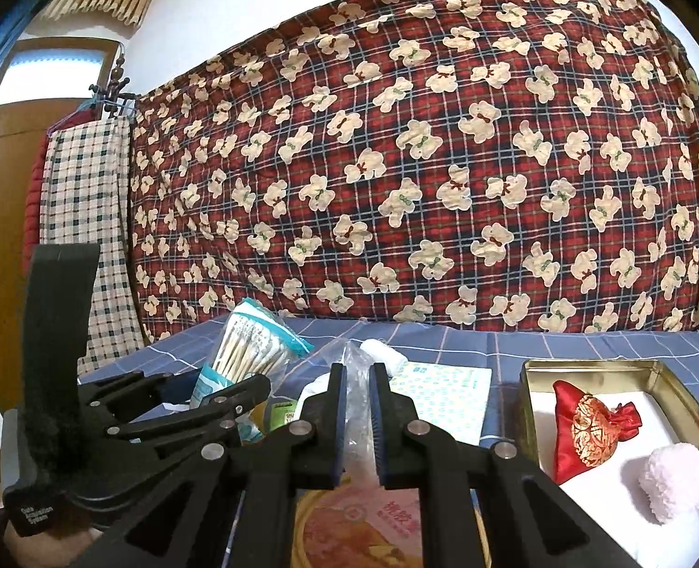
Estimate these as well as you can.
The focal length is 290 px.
Q1. Which is at a greater distance from the camera, the swab pack at pixel column 254, row 341 or pixel column 426, row 395?
A1. pixel column 426, row 395

Q2. Need to know the nearer one: pixel column 515, row 105 or pixel column 313, row 257.
A2. pixel column 515, row 105

Q3. From this vantage point, how far off is pixel column 194, row 395?
A3. roughly 164 mm

Q4. How far is it from pixel column 426, row 395 over to the swab pack at pixel column 254, row 341?
A4. roughly 140 mm

Q5. Let me know the depth of pixel column 365, row 513.
A5. roughly 111 mm

Q6. For pixel column 452, row 304 and pixel column 361, row 503, which is farther from the camera?
A6. pixel column 452, row 304

